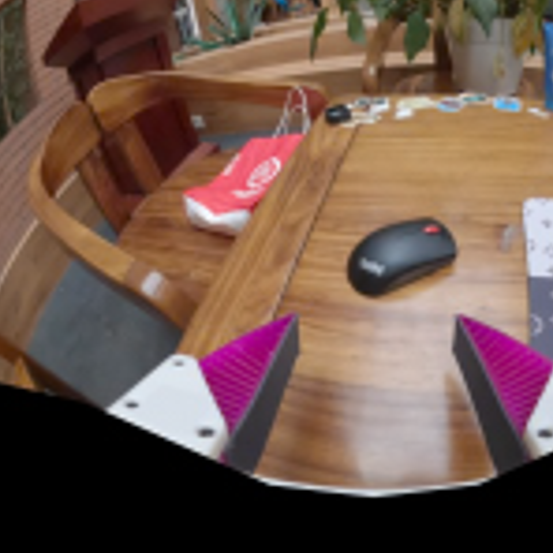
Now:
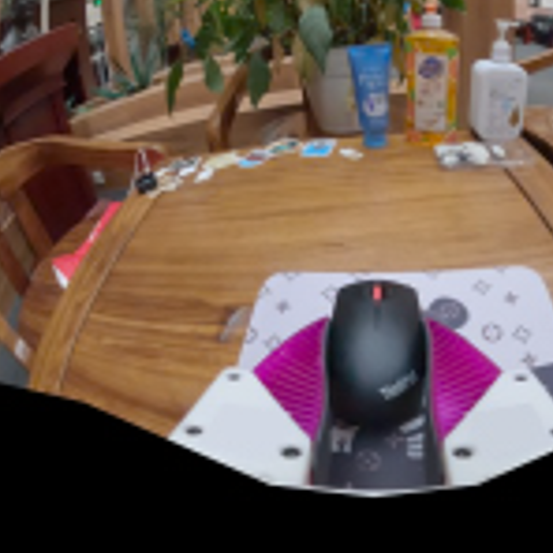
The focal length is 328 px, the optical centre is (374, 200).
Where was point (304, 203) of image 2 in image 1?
[522, 147]
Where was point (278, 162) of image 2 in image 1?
[475, 110]
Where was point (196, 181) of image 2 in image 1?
[396, 117]
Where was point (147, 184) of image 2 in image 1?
[339, 116]
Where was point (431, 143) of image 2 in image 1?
out of view
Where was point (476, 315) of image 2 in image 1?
out of view
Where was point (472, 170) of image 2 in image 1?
out of view
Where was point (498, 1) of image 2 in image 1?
out of view
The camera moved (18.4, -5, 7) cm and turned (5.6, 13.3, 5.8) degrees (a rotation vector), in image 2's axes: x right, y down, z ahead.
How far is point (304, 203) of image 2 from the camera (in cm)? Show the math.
In image 1: (522, 147)
Lens distortion: too large to triangulate
Estimated depth ≈ 39.5 cm
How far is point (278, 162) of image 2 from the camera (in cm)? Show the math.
In image 1: (475, 110)
Lens distortion: too large to triangulate
Estimated depth ≈ 49.4 cm
